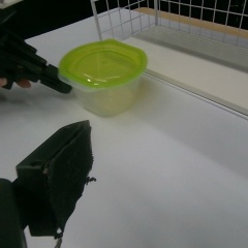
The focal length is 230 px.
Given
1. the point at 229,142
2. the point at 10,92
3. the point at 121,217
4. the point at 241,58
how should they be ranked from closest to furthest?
the point at 121,217
the point at 229,142
the point at 241,58
the point at 10,92

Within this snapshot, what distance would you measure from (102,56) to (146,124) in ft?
0.39

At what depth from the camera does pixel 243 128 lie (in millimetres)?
253

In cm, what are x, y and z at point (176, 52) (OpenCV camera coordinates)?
(9.2, -12.7, 38.6)

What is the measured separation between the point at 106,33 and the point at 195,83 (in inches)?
11.20

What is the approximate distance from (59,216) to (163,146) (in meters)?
0.19

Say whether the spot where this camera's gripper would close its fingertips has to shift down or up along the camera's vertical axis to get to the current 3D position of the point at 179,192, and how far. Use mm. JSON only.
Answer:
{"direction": "down", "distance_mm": 59}

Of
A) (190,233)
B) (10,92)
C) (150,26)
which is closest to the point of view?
(190,233)

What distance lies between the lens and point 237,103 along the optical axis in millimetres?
267

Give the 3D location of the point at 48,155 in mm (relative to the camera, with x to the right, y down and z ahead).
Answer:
(-22, 10, 72)

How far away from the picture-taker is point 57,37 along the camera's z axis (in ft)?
1.72

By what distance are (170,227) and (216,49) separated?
31.1 cm

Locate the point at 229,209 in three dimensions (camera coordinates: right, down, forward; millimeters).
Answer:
(93, 76, 188)

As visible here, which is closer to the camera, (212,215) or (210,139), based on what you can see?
(212,215)

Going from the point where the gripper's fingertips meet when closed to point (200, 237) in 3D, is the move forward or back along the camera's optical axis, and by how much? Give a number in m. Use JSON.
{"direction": "forward", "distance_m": 0.066}

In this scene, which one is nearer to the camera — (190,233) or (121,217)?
(190,233)

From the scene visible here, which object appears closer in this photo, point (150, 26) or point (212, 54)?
point (212, 54)

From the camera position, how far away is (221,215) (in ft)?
0.61

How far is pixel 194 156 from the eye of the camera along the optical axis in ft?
0.77

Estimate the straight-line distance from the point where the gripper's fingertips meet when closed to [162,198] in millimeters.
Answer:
116

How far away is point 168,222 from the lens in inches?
7.45

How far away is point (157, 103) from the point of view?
31.0 centimetres

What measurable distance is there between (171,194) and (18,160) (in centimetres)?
17.4

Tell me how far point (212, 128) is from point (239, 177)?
0.07m

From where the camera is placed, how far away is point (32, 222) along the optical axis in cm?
7.2

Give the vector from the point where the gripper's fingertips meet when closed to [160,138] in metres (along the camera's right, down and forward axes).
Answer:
(0.019, 0.010, 0.152)

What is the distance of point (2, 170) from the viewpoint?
0.859 ft
